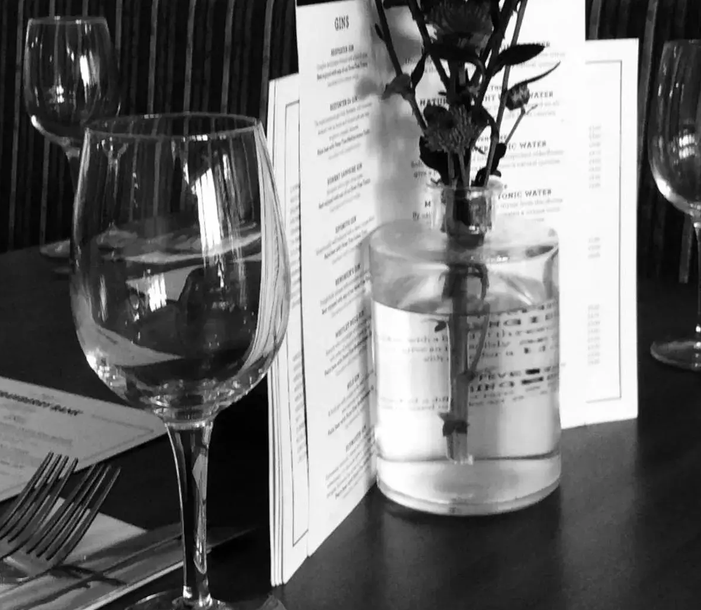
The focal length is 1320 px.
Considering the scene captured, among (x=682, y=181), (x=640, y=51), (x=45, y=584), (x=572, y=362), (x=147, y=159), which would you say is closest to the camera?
(x=147, y=159)

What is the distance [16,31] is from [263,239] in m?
2.02

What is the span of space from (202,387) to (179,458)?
4 centimetres

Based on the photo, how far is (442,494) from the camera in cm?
70

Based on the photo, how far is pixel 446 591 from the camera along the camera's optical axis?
612 millimetres

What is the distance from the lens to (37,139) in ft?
7.73

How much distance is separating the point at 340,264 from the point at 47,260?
69cm

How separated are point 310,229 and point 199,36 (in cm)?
158

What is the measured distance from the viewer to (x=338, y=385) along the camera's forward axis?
677 mm

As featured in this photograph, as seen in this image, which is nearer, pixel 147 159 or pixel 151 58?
pixel 147 159

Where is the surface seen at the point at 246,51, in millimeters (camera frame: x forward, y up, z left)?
(2091, 405, 167)

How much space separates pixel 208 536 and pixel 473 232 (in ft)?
0.67

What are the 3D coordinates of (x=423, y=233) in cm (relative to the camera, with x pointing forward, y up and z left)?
(71, 4, -4)

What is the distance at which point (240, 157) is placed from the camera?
51 cm

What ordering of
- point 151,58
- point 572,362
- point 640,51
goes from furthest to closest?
point 151,58 → point 640,51 → point 572,362

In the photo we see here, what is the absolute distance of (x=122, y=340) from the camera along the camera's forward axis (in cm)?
52

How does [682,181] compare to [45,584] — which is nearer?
[45,584]

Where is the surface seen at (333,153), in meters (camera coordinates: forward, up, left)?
(0.66, 0.08, 0.01)

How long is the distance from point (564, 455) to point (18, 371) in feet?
1.34

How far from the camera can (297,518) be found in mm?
630

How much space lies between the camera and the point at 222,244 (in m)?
0.51

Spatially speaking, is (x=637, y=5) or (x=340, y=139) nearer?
(x=340, y=139)

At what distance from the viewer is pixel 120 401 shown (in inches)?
34.7
